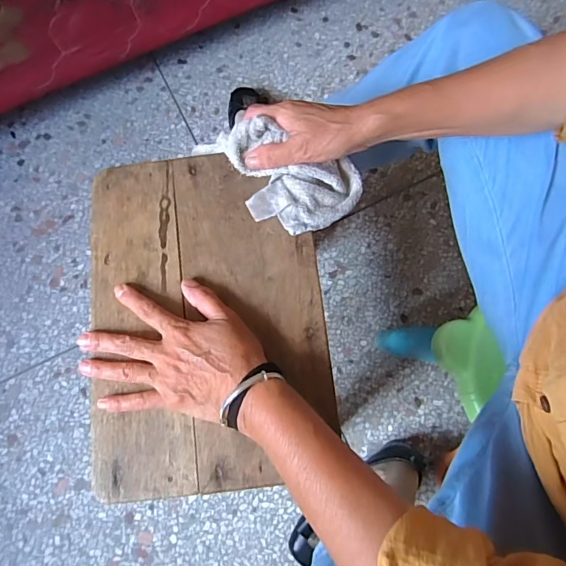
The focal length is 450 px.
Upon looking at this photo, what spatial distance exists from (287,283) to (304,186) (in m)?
0.097

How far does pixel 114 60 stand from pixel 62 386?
554 millimetres

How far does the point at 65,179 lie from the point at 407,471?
2.482 feet

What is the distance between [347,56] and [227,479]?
0.818 metres

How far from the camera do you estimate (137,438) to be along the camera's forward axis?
1.245 ft

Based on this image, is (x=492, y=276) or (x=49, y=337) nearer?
(x=492, y=276)

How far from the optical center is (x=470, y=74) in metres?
0.384

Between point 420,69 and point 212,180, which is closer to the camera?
point 212,180

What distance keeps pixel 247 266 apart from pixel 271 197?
0.231ft

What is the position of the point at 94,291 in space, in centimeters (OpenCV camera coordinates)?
(-17.6, 0.8, 41.7)

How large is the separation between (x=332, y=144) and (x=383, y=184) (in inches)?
16.91

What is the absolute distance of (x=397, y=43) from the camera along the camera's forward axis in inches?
35.31

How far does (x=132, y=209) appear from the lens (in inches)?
17.25

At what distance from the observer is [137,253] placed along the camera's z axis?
42.2 cm

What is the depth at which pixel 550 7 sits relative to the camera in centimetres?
91.3

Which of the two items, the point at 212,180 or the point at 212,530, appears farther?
the point at 212,530

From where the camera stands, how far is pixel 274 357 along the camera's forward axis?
39.7 centimetres

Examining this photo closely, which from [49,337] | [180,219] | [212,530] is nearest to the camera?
[180,219]

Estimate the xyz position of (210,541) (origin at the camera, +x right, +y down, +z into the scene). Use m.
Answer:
(-0.108, 0.386, 0.668)

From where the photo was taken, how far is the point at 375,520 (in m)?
0.279

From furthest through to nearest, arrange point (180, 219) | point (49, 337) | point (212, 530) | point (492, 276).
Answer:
point (49, 337)
point (212, 530)
point (492, 276)
point (180, 219)

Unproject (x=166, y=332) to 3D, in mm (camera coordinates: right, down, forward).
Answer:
(-98, 42, 377)

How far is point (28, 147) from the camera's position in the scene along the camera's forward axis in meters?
0.846
